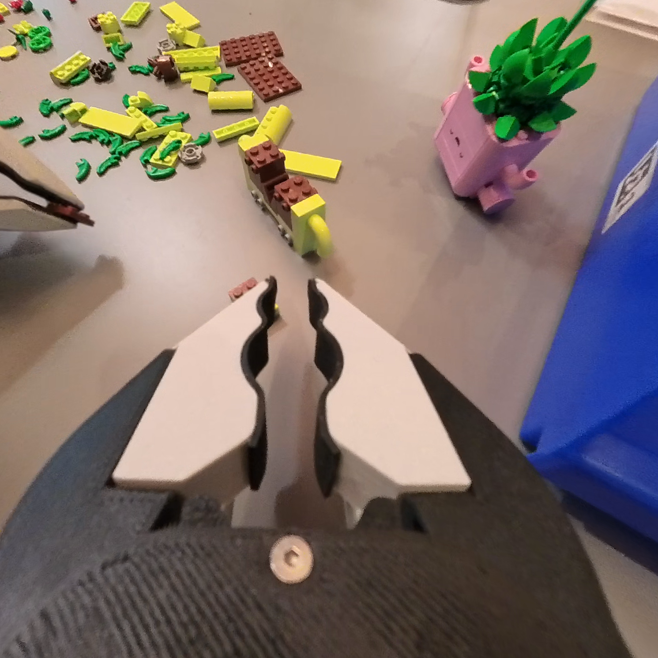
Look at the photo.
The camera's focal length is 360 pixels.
Operator: Distance from camera: which is greater, the spot at pixel (81,219) or the spot at pixel (167,151)?
(a) the spot at pixel (81,219) (b) the spot at pixel (167,151)
Robot: (b) the spot at pixel (167,151)
Operator: What's the depth of the spot at pixel (419,23) in this frame?
(a) 11.8 inches (b) 5.5 inches
Robot: (a) 11.8 inches
Operator: How far does the spot at pixel (543,10) lie from the point of view of this shot?
(a) 2.5 inches (b) 12.2 inches (c) 1.1 inches (d) 5.5 inches
Robot: (b) 12.2 inches
Operator: Range to the spot at pixel (299,152)?
(a) 4.2 inches (b) 19.7 inches (c) 9.1 inches (d) 2.0 inches
Robot: (c) 9.1 inches
Operator: In this picture, how far from the camera is the spot at pixel (315,656)?
(a) 3.2 inches (b) 1.7 inches
Robot: (b) 1.7 inches
Operator: How far away from the viewer does the spot at pixel (243,417) sit?
(a) 3.0 inches (b) 6.1 inches
Robot: (a) 3.0 inches
